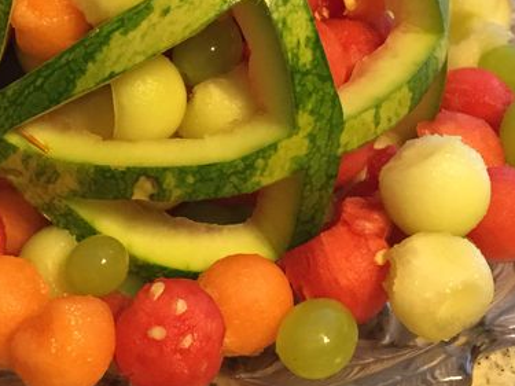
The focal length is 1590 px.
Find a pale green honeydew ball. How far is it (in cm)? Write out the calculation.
Position in the image: (436, 186)
Endpoints: (379, 183), (490, 188)
Span in pixels = √((490 - 379)² + (188 - 183)²) = 111 px
Physical span ≈ 3.3 cm
Depth = focal length · physical span / span in pixels = 1590 · 3.3 / 111 = 47.3 cm
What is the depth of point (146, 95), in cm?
46.2
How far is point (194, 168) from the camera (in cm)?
45.5
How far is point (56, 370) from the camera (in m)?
0.434
